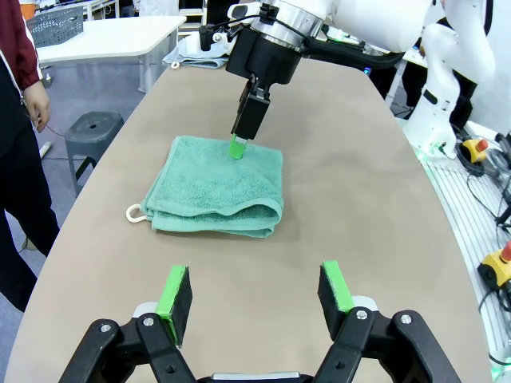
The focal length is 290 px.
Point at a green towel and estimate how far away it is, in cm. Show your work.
Location: (204, 189)
Opposite edges: (154, 182), (281, 191)
Size in the image = √((281 − 154)² + (191 − 182)²) = 127 px
Physical size ≈ 18.4 cm
Depth = focal length × physical size / size in the image = 290 × 18.4 / 127 = 42.0 cm
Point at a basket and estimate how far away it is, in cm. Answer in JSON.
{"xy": [52, 28], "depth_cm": 85.3}
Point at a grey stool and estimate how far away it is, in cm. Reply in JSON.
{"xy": [89, 137], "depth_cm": 119.1}
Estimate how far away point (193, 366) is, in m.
0.246
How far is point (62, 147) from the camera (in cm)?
175.1
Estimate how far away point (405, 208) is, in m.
0.436
